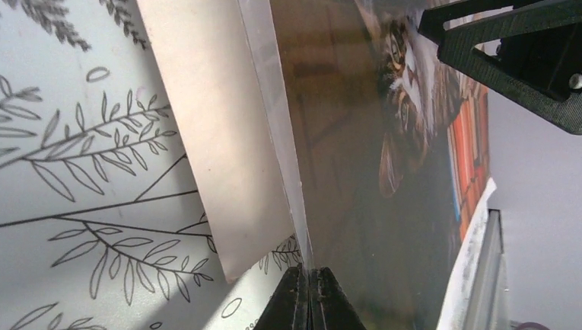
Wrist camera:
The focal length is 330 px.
Q1. Work out how far the surface at (158,231) is from the surface at (92,182).
A1. It's about 2 cm.

Q2. Work out how far the surface at (68,65) is from the surface at (201,195).
A2. It's about 4 cm.

Q3. Work out how far the surface at (192,287) is from the surface at (208,88).
A3. It's about 5 cm.

Q4. Distance to the surface at (192,287) exceeds distance to the surface at (68,65) by how much?
A4. Something like 2 cm.

Q5. Along the viewing direction, how far away is the surface at (208,88)?
A5. Approximately 9 cm.

Q6. Looking at this photo, would you say the surface at (158,231) is nearer to the camera than the surface at (269,131)? (yes/no)
A6. yes

Q7. Please report the distance between the lens and the surface at (201,195).
A7. The depth is 9 cm.

